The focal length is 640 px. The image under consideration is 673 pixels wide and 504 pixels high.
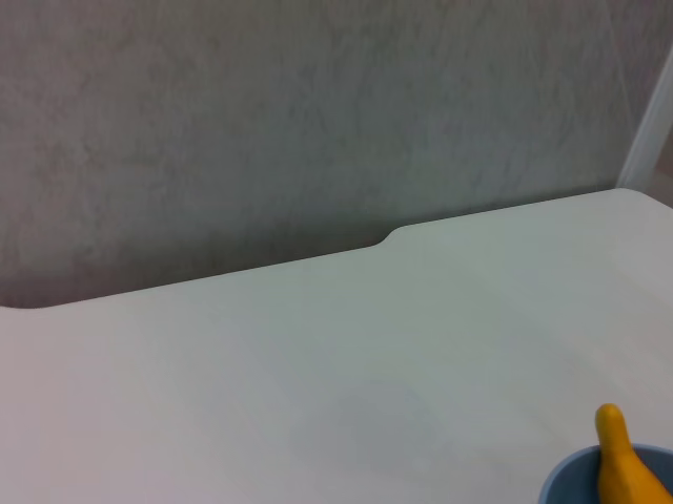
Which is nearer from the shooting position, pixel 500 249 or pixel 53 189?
pixel 53 189

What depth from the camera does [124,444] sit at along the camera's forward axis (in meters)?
0.395

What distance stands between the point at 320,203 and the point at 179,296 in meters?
0.175

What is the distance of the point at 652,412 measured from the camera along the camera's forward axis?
48.2cm

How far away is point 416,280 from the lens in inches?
23.61

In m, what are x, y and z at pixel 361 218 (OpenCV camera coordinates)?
(0.033, -0.038, 0.669)

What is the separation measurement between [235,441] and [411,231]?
344 millimetres

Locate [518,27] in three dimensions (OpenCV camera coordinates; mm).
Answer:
(188, -226, 641)

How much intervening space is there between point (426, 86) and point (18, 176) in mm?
369

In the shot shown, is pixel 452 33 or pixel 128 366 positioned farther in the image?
pixel 452 33

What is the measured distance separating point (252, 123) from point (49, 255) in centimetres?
19.4

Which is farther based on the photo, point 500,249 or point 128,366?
point 500,249

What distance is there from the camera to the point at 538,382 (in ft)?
1.621

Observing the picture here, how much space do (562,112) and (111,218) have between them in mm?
515

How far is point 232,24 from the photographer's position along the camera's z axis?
1.604 feet

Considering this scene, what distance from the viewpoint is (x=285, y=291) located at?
557 millimetres

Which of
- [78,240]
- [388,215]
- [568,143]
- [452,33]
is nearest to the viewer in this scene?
[78,240]

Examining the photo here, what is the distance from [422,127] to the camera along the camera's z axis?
646mm

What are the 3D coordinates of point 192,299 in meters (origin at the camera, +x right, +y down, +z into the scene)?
(-0.112, 0.037, 0.528)

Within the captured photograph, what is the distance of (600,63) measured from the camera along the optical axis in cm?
73.3

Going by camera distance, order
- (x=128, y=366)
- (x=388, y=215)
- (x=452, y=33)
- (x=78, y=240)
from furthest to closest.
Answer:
(x=388, y=215)
(x=452, y=33)
(x=78, y=240)
(x=128, y=366)

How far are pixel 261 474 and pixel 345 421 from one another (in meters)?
0.072

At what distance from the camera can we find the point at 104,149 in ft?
1.598
